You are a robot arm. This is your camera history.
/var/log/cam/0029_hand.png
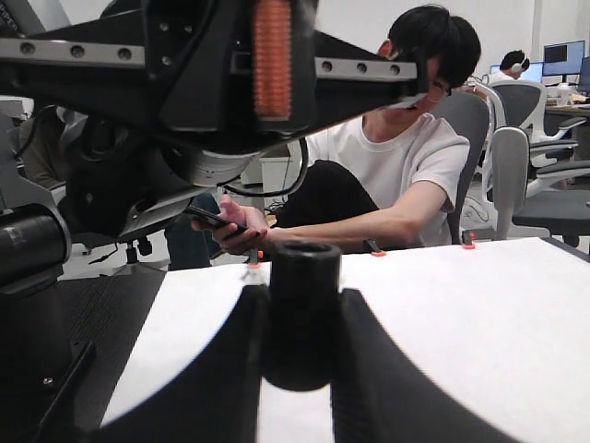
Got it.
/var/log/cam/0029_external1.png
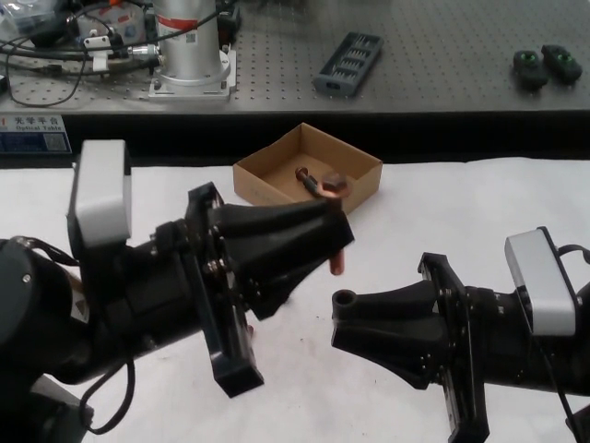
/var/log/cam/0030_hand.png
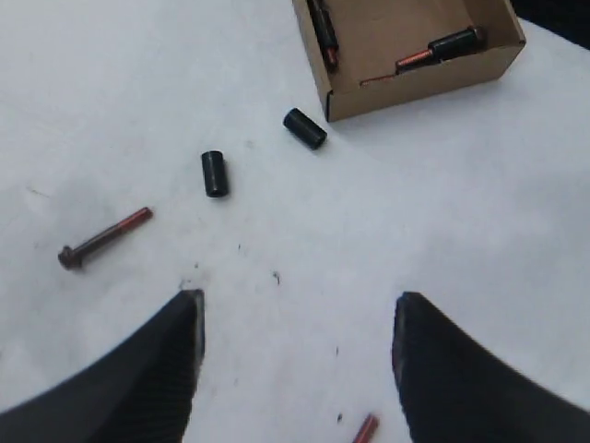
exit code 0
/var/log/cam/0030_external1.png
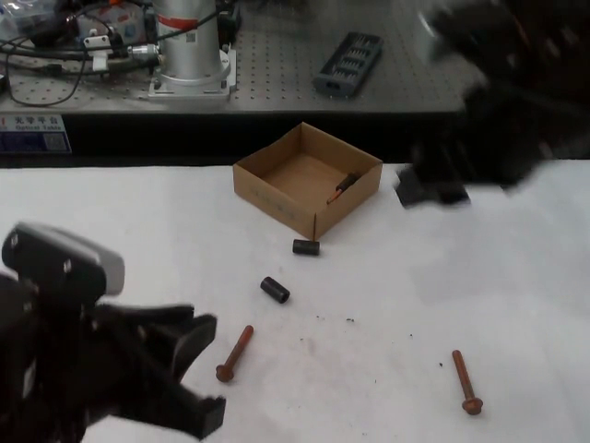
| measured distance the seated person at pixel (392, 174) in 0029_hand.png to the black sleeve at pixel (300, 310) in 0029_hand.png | 88 centimeters. |
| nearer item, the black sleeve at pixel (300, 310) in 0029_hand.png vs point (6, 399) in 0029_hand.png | The black sleeve at pixel (300, 310) in 0029_hand.png. |
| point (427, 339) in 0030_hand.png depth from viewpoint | 9 centimeters. |
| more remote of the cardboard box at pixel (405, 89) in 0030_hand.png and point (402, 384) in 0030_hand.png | The cardboard box at pixel (405, 89) in 0030_hand.png. |
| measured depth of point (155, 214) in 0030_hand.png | 35 centimeters. |
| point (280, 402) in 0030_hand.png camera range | 31 centimeters. |
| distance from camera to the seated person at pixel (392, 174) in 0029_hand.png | 96 centimeters. |
